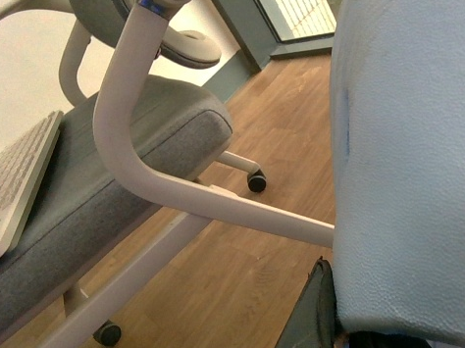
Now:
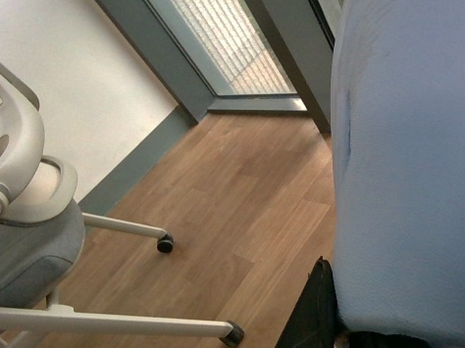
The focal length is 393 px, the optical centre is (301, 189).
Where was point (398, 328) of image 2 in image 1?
on the gripper
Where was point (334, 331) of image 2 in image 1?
on the gripper
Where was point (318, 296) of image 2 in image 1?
on the gripper
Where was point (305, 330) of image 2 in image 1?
on the gripper
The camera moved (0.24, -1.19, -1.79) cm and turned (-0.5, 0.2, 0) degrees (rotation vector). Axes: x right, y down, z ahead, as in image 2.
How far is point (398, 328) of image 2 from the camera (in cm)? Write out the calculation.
In image 1: it moves with the camera, so can't triangulate
Depth ≈ 6.7 cm
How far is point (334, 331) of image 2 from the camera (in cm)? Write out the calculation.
In image 1: it moves with the camera, so can't triangulate
Depth ≈ 7.2 cm
